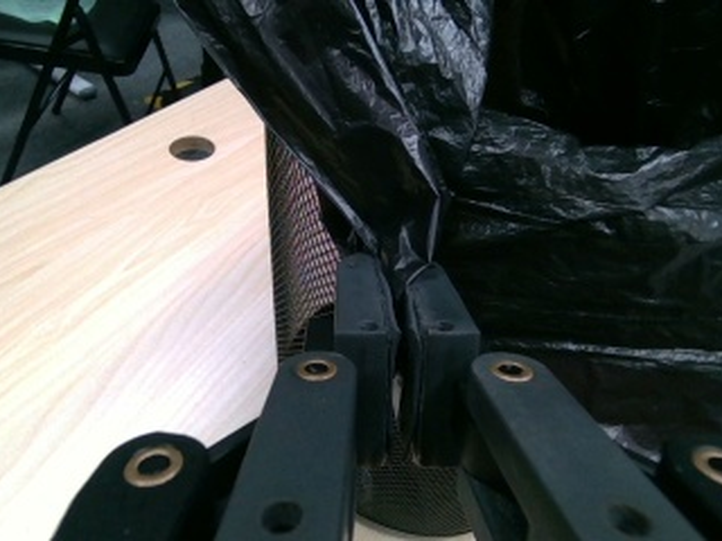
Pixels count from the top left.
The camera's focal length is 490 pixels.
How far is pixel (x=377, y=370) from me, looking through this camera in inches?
Approx. 3.2 inches.

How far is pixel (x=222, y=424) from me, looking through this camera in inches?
Approx. 13.0 inches.

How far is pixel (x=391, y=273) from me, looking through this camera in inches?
Approx. 4.2 inches.

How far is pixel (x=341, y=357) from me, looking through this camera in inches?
Approx. 3.0 inches.

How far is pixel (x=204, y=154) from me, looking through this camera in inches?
Approx. 21.2 inches.

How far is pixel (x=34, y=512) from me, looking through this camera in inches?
Approx. 10.9 inches.

